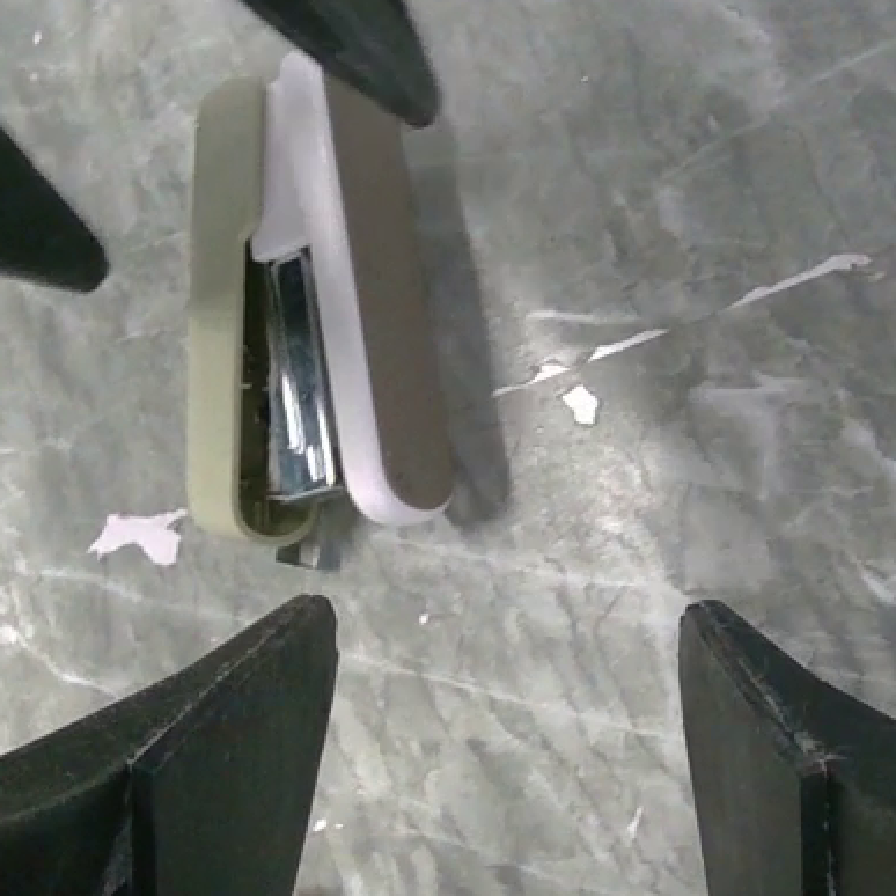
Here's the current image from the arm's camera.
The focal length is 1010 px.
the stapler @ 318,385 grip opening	52 millimetres.
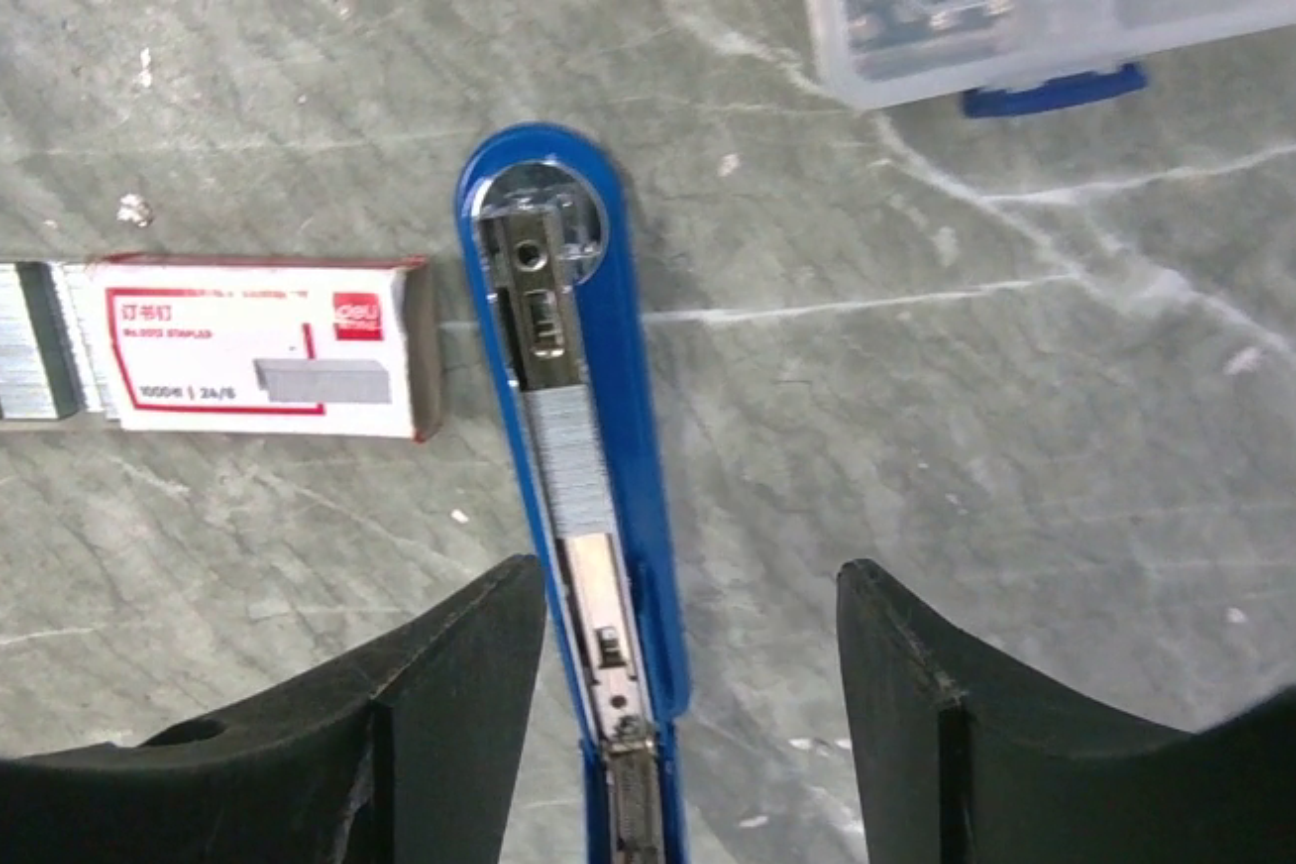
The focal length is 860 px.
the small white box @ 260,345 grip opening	37 millimetres.
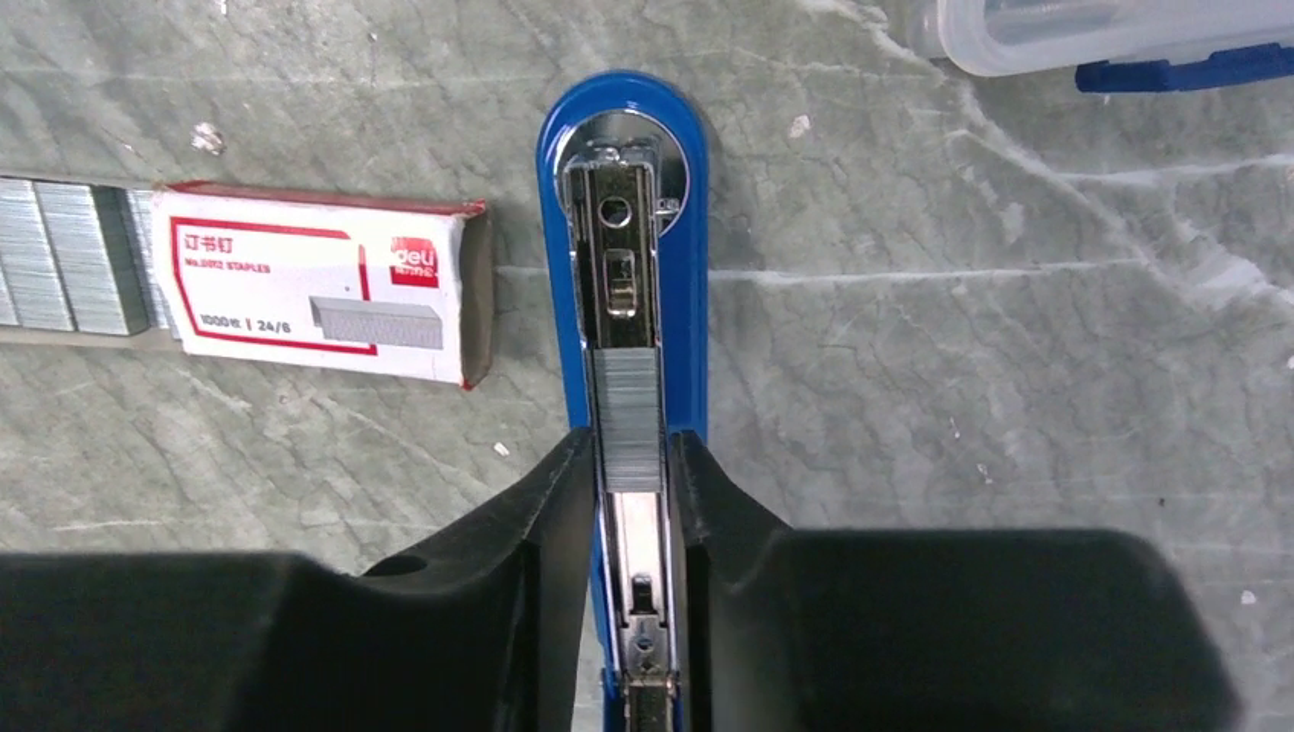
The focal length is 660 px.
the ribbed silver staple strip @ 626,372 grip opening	13 millimetres.
